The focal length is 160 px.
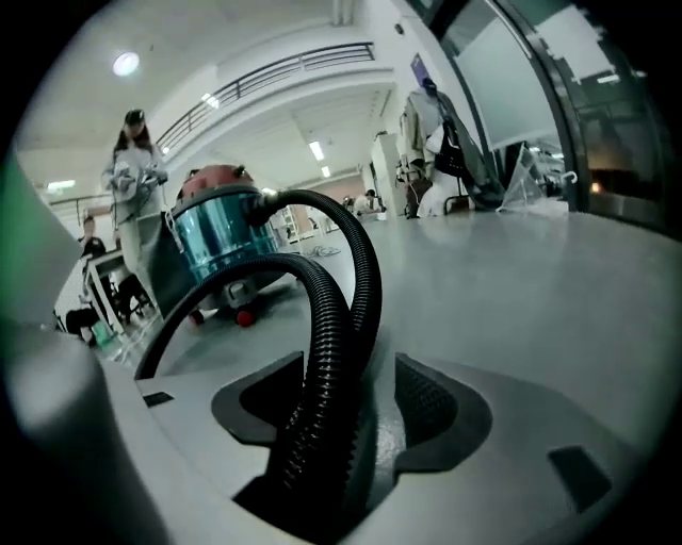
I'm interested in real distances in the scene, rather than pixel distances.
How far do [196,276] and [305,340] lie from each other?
1.190 feet

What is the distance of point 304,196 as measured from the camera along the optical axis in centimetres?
34.9

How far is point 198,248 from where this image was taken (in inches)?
12.73

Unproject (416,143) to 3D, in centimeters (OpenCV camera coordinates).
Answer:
(76.4, -146.1, 138.9)

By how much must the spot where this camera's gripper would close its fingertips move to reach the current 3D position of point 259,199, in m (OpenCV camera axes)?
(-0.228, -0.260, 0.275)

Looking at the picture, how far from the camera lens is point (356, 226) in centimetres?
19.1

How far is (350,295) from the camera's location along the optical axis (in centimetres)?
37.1

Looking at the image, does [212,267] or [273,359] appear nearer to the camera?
[273,359]

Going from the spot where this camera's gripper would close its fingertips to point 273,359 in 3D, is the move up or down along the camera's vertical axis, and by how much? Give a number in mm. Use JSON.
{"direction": "down", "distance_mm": 81}

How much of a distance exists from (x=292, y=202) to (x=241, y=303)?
0.887 feet

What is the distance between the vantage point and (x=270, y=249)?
0.460 meters

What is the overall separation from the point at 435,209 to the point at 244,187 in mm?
1704

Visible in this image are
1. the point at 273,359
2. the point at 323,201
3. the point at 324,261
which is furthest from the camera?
the point at 324,261

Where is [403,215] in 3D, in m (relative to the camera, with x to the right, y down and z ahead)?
(0.997, -1.063, 2.641)

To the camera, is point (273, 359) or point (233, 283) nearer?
point (273, 359)

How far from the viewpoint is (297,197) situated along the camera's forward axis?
35.7cm

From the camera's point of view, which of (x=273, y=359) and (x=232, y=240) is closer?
(x=273, y=359)

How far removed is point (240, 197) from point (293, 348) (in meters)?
0.399

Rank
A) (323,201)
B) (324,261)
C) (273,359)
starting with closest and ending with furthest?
(273,359)
(323,201)
(324,261)

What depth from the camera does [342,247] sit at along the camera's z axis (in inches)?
39.50

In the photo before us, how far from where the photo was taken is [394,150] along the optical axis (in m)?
2.447

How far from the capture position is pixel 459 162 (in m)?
1.138

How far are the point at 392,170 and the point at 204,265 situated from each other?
3.186 metres

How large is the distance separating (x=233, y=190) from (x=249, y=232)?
121 mm

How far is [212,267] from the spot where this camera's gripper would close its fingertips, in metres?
0.420

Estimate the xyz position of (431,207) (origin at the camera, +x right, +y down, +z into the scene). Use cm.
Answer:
(88.8, -72.7, 150.5)
